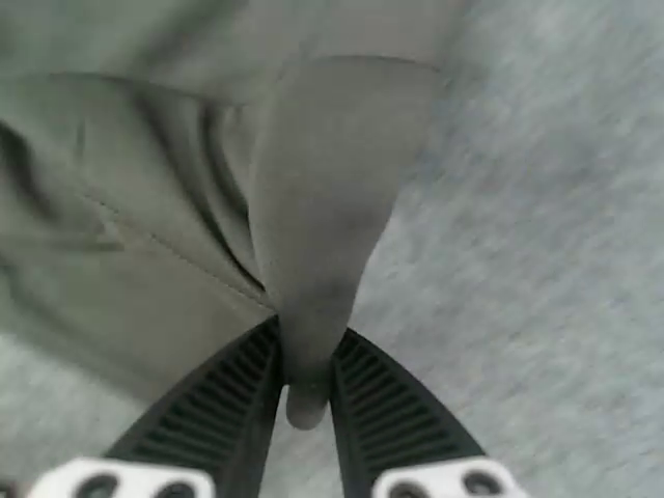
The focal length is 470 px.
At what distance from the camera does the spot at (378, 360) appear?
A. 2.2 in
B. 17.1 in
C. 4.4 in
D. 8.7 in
C.
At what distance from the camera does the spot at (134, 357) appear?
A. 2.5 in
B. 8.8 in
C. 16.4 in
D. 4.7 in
B.
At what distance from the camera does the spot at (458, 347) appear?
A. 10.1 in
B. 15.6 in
A.
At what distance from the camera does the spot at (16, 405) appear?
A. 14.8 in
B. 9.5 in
B.
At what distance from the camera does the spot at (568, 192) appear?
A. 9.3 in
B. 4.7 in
A.
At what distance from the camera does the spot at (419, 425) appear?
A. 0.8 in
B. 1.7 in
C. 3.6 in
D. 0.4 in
C.
